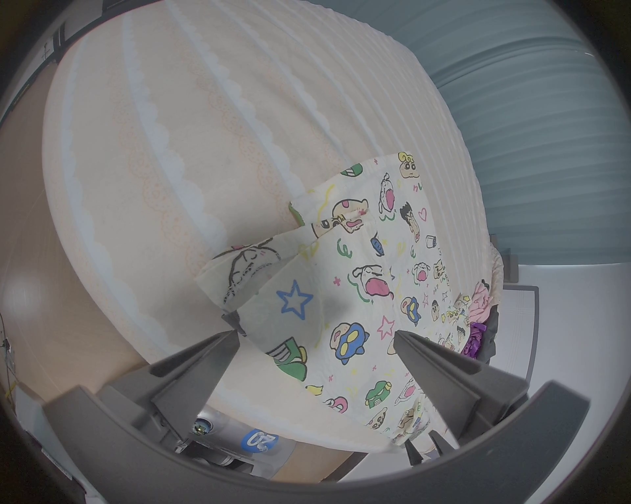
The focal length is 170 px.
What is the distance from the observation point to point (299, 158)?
14.4cm

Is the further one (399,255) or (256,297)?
(399,255)

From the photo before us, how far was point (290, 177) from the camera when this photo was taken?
13.8cm

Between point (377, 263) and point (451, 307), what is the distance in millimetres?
337

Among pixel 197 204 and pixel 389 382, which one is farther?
pixel 389 382

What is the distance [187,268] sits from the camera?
95 millimetres

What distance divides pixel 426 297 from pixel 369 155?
25.2 cm

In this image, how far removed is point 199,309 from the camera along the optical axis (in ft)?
0.32

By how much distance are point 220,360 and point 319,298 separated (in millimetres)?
76

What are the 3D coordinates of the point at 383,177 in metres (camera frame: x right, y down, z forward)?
(0.090, -0.099, 0.207)

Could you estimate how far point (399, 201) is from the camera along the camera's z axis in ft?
0.74

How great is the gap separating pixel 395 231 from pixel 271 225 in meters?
0.16

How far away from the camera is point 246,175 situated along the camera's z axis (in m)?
0.12

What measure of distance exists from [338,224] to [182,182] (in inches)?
4.94

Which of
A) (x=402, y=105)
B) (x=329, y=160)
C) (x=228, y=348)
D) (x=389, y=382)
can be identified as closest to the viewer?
(x=228, y=348)

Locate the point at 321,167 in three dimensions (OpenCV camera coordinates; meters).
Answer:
(0.006, -0.081, 0.156)

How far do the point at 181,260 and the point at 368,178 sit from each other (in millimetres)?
200

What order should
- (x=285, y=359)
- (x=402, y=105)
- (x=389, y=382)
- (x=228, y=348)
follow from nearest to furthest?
(x=228, y=348) < (x=285, y=359) < (x=389, y=382) < (x=402, y=105)

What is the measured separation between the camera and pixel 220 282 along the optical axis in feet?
0.28

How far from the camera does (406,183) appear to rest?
244 millimetres

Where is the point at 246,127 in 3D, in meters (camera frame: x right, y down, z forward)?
(-0.056, -0.104, 0.118)

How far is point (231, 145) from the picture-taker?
11.2 cm
